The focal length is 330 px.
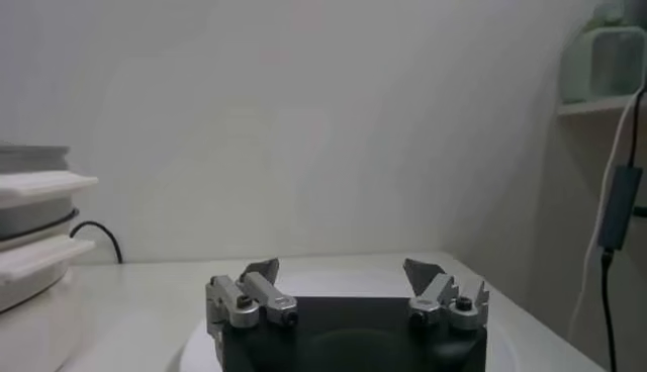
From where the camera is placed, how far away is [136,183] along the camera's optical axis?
1.988ft

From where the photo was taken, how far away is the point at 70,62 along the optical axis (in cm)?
57.9

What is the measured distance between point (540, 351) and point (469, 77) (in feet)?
1.51

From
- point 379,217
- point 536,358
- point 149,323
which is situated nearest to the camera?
point 536,358

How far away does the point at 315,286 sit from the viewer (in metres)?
0.48

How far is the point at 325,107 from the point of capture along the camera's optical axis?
603mm

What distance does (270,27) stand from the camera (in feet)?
1.89

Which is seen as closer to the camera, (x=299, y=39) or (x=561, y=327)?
(x=299, y=39)

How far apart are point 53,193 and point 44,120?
0.44 meters

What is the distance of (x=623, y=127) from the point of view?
55.1 centimetres

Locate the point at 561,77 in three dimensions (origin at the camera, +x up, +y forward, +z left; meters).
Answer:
(0.207, 0.618, -0.441)

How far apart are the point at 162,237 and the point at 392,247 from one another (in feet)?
1.44

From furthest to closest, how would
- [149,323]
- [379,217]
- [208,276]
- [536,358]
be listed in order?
1. [379,217]
2. [208,276]
3. [149,323]
4. [536,358]

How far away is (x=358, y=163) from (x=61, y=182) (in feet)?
1.47

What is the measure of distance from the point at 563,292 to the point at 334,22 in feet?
2.32

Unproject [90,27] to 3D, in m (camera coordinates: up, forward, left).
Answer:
(0.278, 0.572, 0.413)

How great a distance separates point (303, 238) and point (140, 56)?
43.9 centimetres

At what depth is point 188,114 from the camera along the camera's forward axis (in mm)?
597

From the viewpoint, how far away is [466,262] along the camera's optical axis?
0.66m

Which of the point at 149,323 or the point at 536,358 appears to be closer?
the point at 536,358

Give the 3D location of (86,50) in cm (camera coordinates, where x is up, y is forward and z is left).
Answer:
(24.1, 57.6, 42.3)

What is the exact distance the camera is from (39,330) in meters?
0.29
